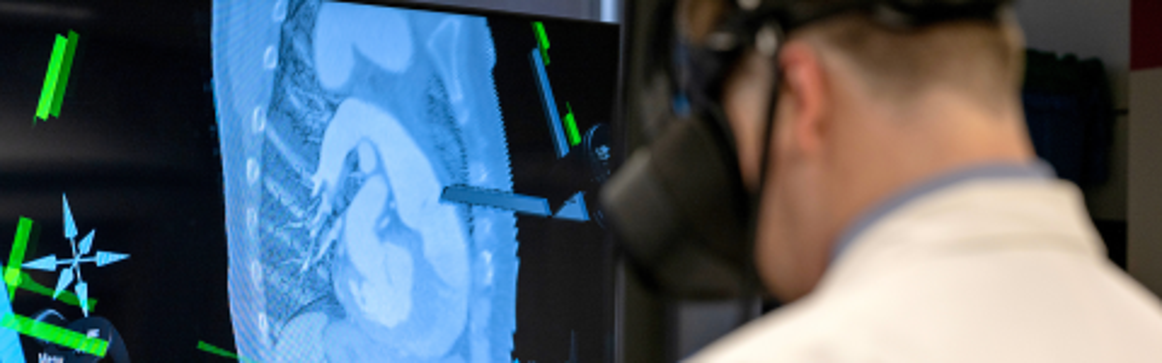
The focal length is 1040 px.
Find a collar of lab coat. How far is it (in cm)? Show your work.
Pixel: (969, 226)
Edges: (829, 267), (1083, 204)
Apparent size = sqrt((1083 - 829)^2 + (267 - 204)^2) = 262 px
Physical size ≈ 15.0 cm
Distance from the camera = focal length * physical size / apparent size = 1040 * 15.0 / 262 = 59.5 cm
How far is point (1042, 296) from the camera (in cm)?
57.0
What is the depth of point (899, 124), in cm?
65.1
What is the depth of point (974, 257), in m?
0.58
